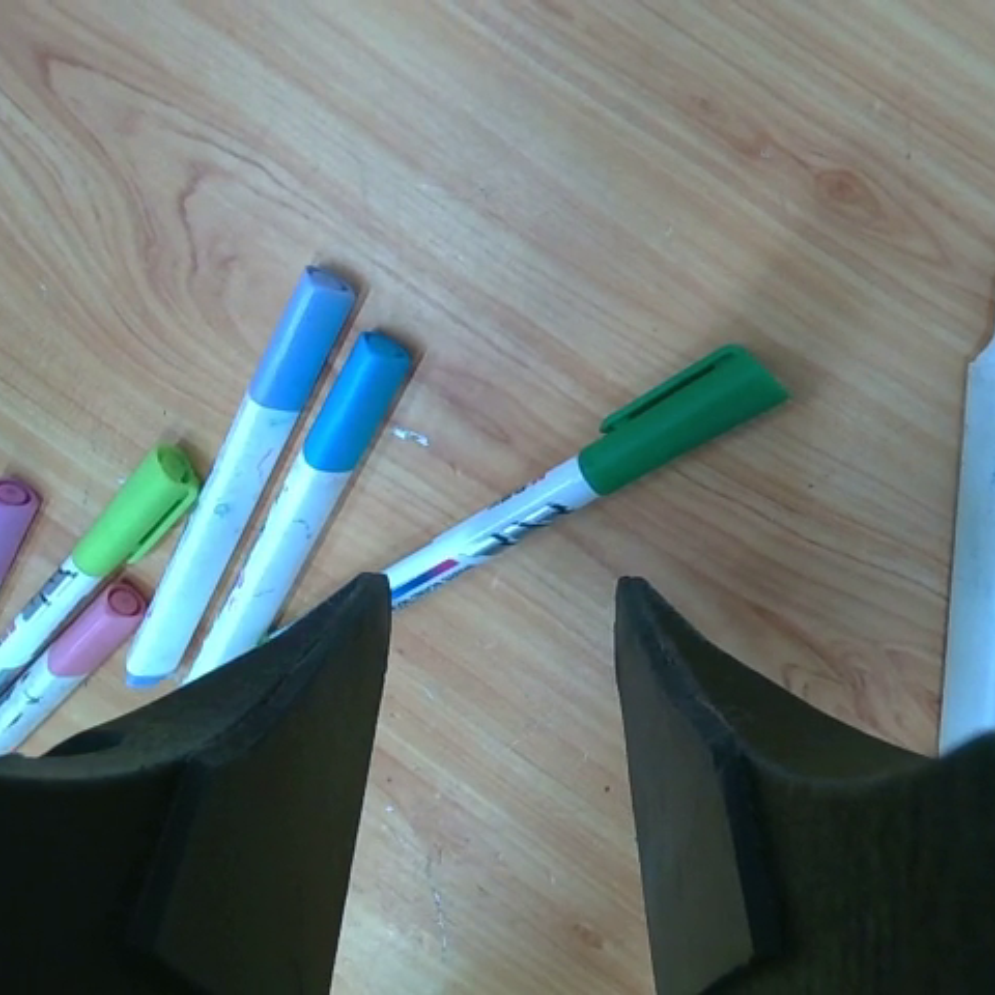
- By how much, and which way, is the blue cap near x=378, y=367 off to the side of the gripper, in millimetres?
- 26 millimetres to the left
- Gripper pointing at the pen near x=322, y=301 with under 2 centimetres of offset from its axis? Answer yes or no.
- no
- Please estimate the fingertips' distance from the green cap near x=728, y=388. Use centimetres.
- 5.8 centimetres
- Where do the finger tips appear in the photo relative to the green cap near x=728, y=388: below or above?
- below
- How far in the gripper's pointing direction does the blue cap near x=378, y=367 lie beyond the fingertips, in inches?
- 1.8 inches
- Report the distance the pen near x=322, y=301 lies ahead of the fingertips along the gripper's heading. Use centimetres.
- 5.5 centimetres
